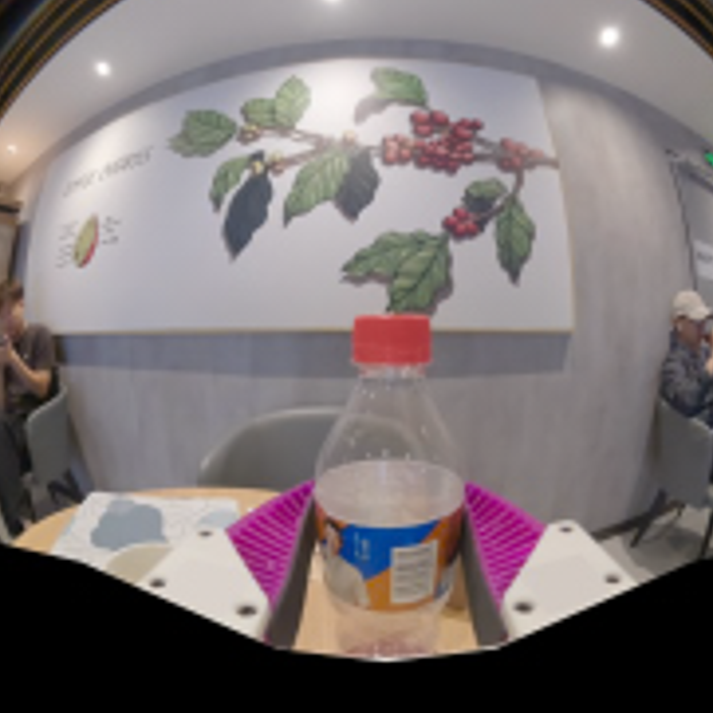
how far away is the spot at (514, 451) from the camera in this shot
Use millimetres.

1196 mm

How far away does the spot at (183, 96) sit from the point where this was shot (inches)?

45.1 in

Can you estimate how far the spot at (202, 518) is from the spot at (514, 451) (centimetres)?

115.0 cm

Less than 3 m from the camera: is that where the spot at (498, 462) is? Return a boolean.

true

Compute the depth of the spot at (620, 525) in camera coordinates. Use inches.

46.7 in

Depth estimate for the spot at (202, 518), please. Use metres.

0.393 m

